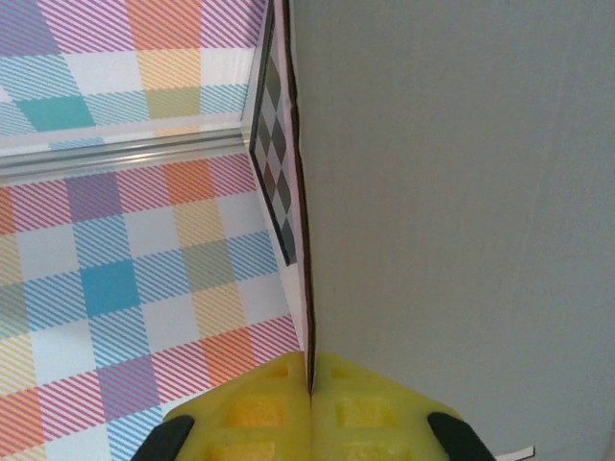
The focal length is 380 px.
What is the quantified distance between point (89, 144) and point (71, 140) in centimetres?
3.1

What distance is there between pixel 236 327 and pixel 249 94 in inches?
16.56

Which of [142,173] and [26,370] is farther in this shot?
[142,173]

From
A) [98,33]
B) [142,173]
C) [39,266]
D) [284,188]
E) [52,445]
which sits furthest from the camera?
[142,173]

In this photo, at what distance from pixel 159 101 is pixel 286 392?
650 millimetres

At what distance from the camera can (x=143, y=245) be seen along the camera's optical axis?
703 millimetres

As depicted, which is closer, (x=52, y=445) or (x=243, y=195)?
(x=52, y=445)

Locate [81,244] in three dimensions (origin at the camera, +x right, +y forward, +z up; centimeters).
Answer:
(-40.0, 67.5, -2.3)

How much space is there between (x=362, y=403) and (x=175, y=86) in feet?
2.063

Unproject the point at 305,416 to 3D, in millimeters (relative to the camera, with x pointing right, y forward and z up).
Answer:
(0, 63, -31)

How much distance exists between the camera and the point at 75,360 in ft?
2.057

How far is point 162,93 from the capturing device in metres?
0.607

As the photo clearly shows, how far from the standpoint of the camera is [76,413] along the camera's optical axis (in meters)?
0.608

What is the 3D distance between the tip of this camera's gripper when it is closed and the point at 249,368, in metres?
0.649

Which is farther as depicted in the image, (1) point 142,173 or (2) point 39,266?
(1) point 142,173

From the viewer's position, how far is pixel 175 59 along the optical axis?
1.773ft

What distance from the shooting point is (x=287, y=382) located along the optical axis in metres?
0.076

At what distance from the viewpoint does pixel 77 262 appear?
0.666 meters

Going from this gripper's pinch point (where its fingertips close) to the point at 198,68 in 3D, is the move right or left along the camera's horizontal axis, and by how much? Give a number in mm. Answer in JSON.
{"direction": "left", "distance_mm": 161}

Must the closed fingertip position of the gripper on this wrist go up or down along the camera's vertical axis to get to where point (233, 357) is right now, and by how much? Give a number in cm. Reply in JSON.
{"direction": "down", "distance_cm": 19.7}

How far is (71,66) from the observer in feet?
1.644

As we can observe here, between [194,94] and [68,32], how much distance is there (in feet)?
0.683

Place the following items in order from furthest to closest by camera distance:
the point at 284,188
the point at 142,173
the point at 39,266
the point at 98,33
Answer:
the point at 142,173 → the point at 39,266 → the point at 98,33 → the point at 284,188

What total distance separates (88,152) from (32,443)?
49.0cm

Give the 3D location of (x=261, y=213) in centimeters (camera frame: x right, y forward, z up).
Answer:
(-8.5, 77.9, 3.7)

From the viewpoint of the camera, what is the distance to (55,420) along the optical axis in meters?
0.598

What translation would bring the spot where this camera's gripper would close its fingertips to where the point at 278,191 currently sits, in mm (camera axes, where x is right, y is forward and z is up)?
(-31, 349, 82)
